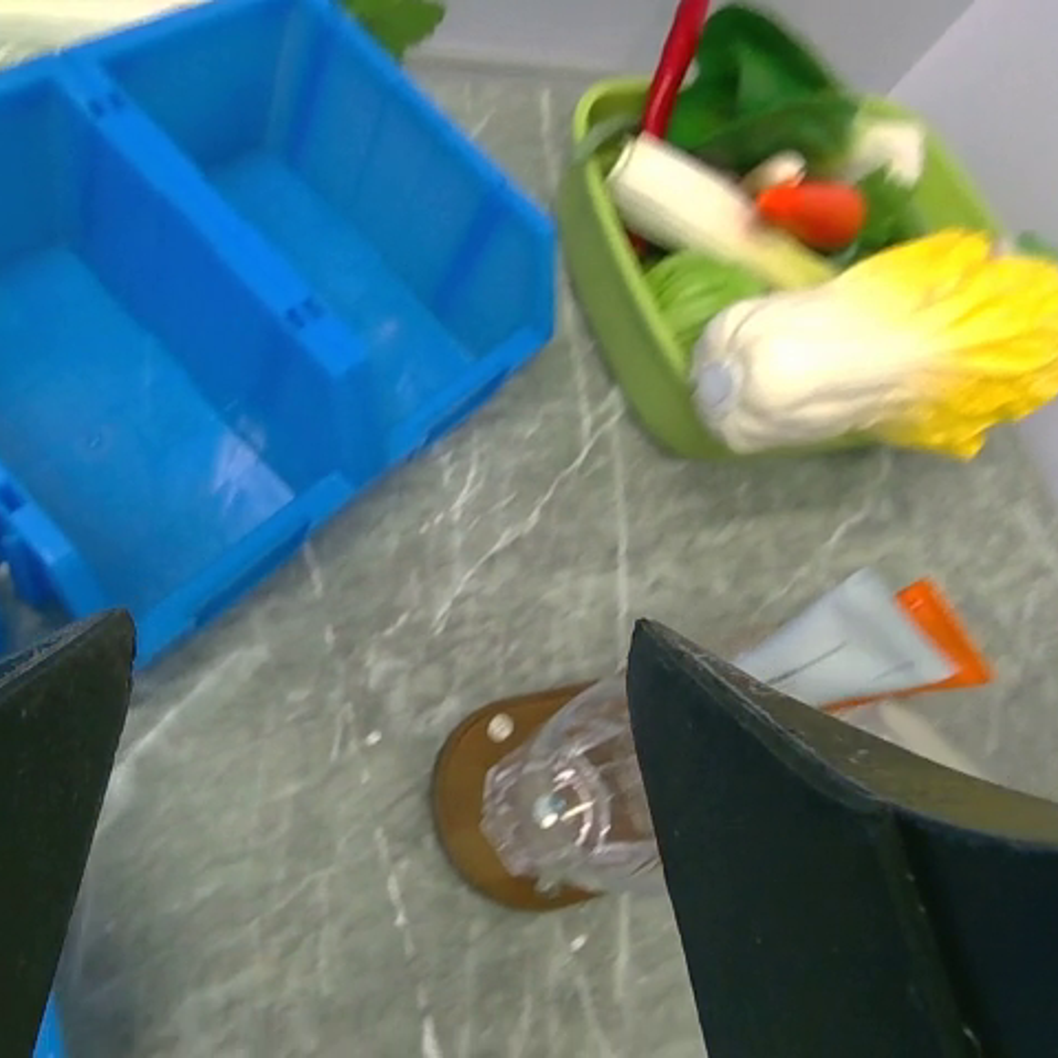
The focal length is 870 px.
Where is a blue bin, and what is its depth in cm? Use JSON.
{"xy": [184, 270], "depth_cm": 40.8}
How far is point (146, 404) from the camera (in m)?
0.46
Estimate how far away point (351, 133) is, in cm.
49.7
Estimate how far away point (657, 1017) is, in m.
0.42
